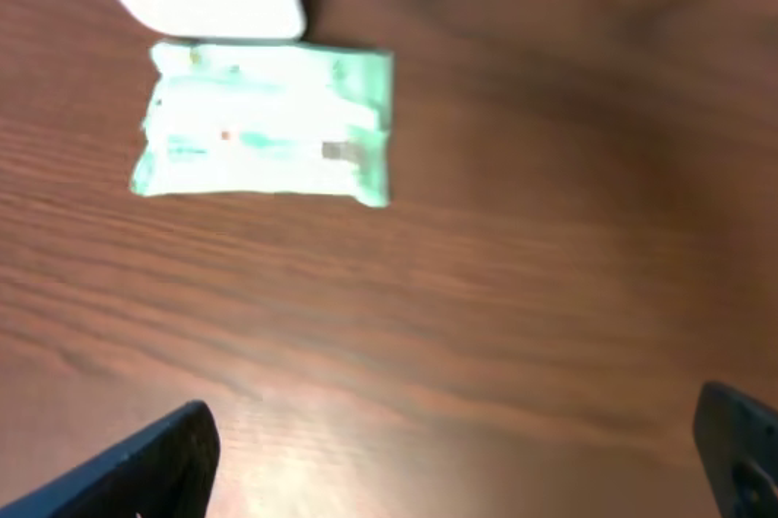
In my own camera frame, to point at the teal packet located at 269,117 I have to go up.
The forward offset of the teal packet located at 269,117 from the gripper's fingertips along the gripper's pointing direction is 20.5 centimetres.
Relative to the jaws, the side-to-side position of the teal packet located at 269,117 is 10.1 centimetres left.
